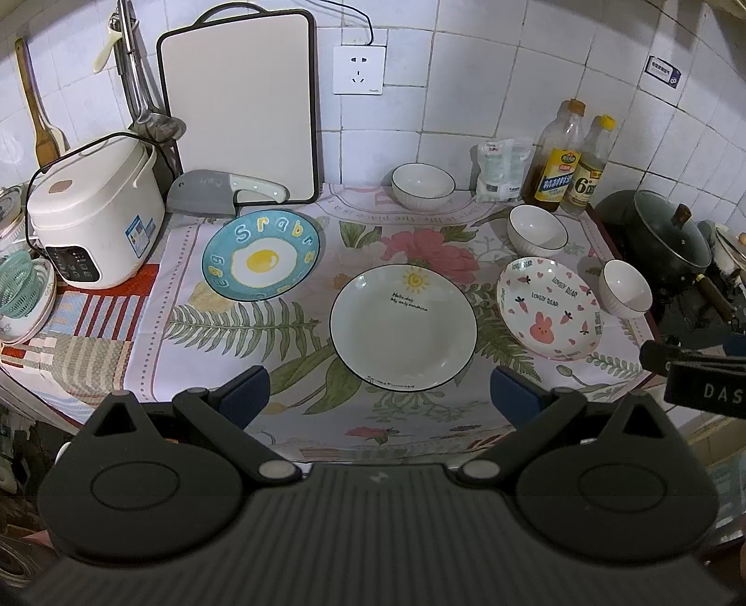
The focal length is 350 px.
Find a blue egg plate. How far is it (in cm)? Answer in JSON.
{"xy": [261, 254], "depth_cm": 57.9}
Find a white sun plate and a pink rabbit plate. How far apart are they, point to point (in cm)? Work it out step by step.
White sun plate: at (403, 326), depth: about 51.5 cm
Pink rabbit plate: at (548, 309), depth: about 55.4 cm
Offset across the image: about 25.8 cm
Depth offset = 55.4 - 51.5 = 3.9 cm
Straight-line distance = sqrt(offset across the image^2 + depth offset^2) = sqrt(25.8^2 + 3.9^2) = 26.1 cm
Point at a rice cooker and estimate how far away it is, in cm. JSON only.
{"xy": [91, 216], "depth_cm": 37.9}
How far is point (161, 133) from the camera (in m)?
0.479
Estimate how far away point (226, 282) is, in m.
0.537
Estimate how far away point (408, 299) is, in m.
0.533
